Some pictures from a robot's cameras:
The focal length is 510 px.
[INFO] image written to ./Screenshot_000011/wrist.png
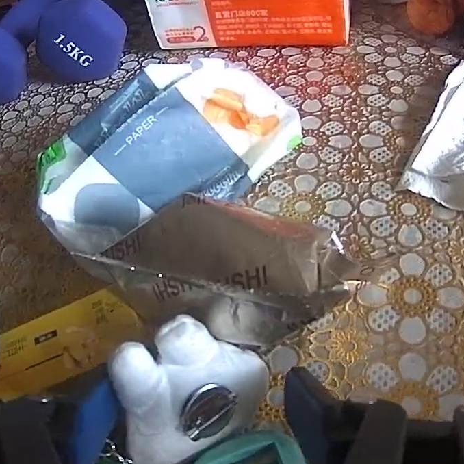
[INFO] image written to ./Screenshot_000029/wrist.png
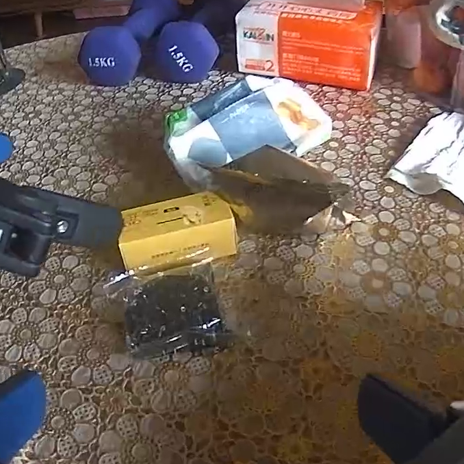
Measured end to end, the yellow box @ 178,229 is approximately 72 mm.
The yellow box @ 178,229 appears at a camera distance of 299 mm.
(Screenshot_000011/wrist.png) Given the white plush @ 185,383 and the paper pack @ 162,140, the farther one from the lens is the paper pack.
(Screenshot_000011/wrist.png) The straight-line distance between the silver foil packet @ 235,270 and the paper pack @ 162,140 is 87 mm.
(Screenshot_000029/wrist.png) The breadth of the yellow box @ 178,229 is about 43 mm.
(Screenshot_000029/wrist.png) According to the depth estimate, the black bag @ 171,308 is 280 mm from the camera.
